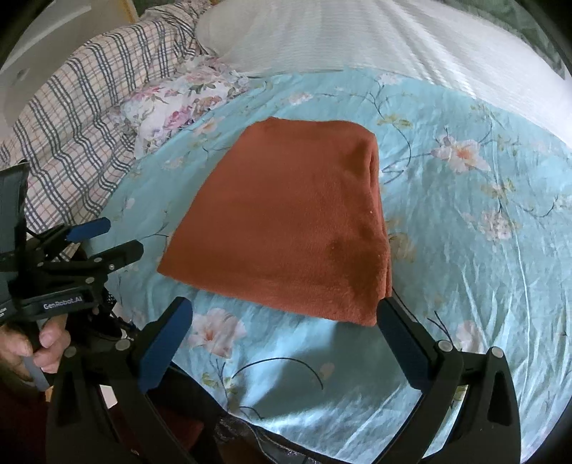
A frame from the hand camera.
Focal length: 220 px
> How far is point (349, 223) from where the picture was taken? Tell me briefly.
0.203 m.
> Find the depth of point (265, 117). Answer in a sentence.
The camera is 0.456 m from point (265, 117).
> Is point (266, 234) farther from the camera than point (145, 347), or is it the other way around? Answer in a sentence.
Point (266, 234), it's more distant.
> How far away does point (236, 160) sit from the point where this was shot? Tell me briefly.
Roughly 0.311 m from the viewpoint.
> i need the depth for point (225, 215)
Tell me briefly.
Approximately 0.243 m.
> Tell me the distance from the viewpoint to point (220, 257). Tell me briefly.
0.215 m.
